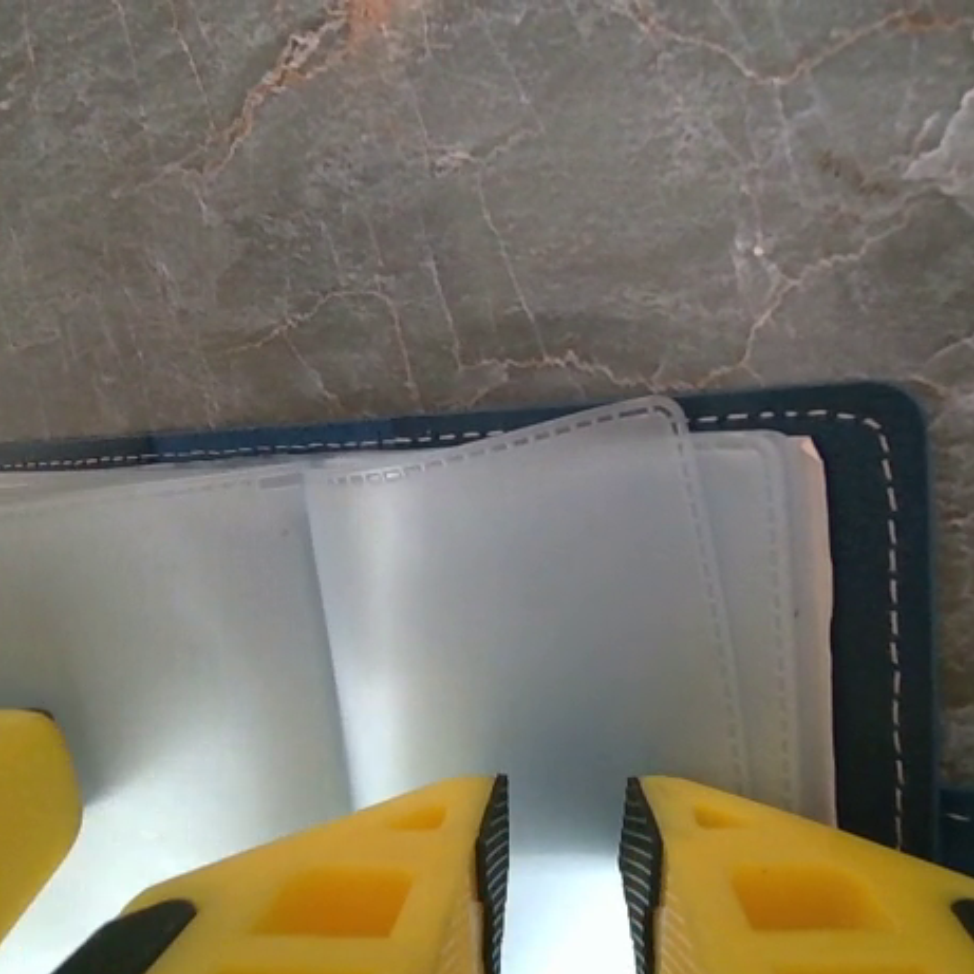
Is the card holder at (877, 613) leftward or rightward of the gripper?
From what I can see, right.

